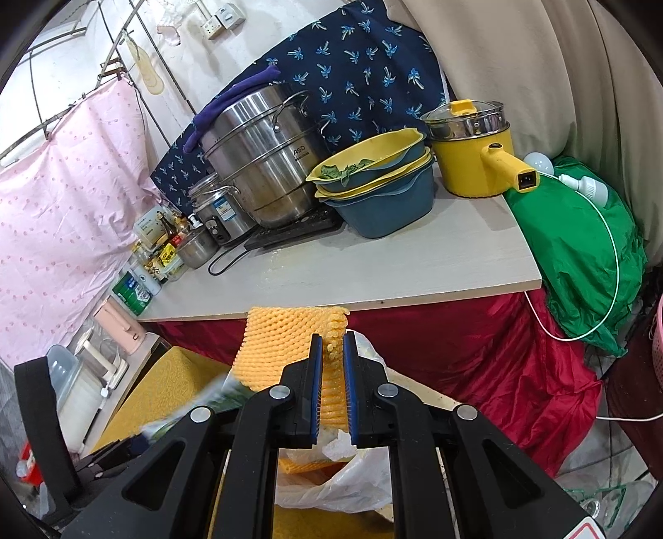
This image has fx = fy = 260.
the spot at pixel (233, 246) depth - 33 inches
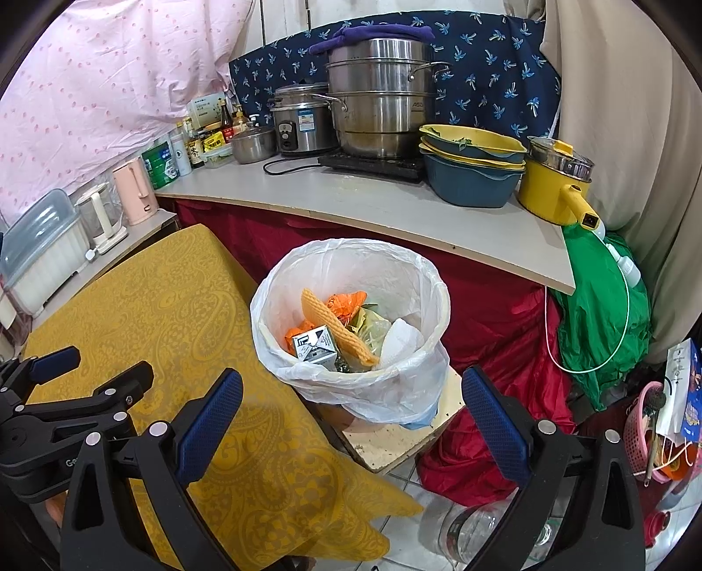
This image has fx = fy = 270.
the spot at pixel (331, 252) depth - 17 inches
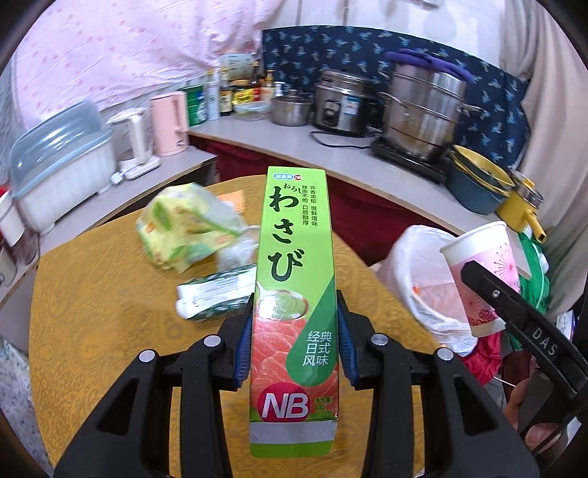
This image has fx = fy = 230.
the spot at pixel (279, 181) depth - 5 inches
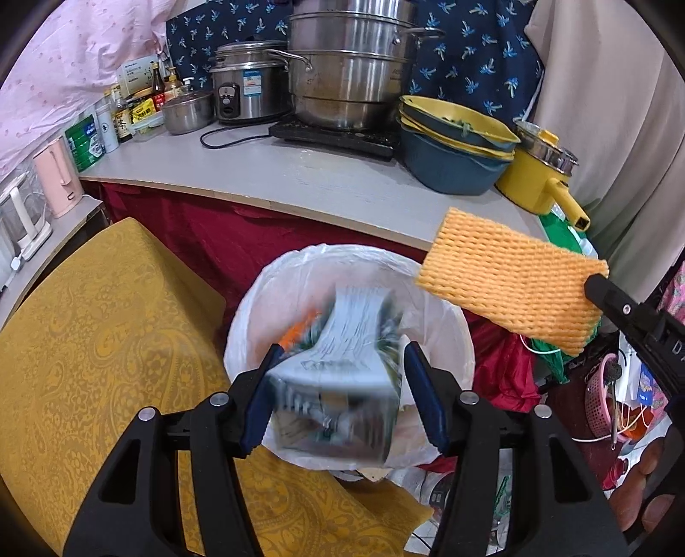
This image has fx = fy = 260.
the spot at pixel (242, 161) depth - 18 inches
